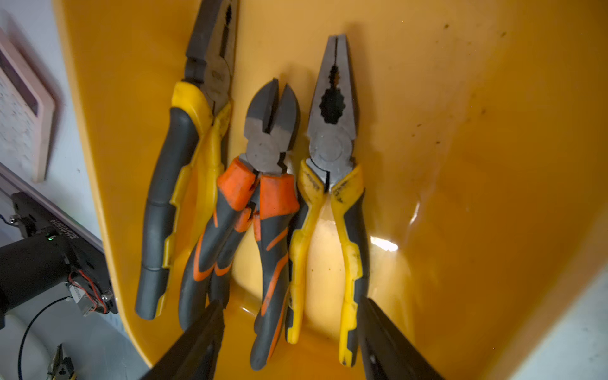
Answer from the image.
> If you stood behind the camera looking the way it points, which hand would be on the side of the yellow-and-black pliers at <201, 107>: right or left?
left
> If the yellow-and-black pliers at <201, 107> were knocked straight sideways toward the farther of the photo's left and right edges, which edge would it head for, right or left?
right
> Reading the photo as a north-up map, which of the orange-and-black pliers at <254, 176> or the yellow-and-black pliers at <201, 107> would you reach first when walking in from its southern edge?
the orange-and-black pliers
